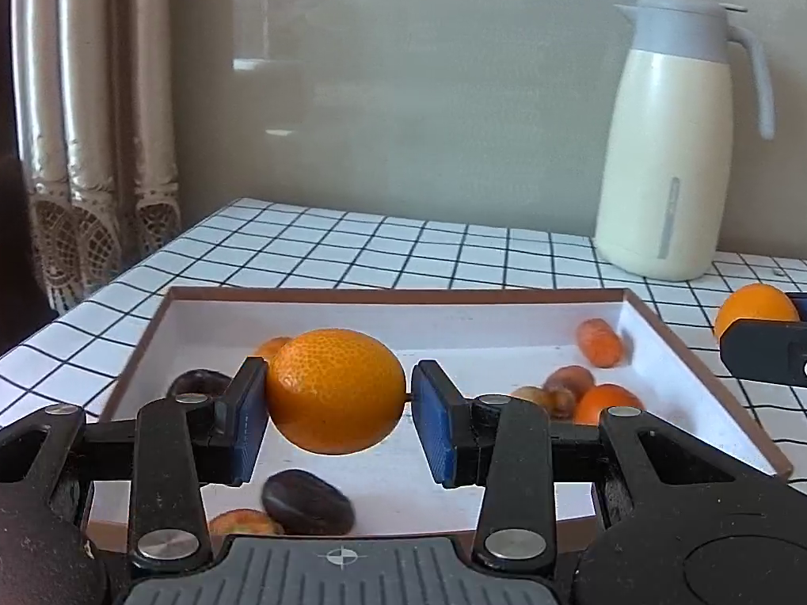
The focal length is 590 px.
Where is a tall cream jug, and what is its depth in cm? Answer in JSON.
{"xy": [666, 175], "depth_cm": 48.6}
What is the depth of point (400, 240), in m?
0.62
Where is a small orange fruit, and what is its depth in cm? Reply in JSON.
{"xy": [336, 386], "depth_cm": 13.2}
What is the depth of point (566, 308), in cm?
40.0
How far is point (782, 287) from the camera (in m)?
0.49
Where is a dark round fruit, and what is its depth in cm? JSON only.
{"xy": [305, 504], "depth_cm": 23.4}
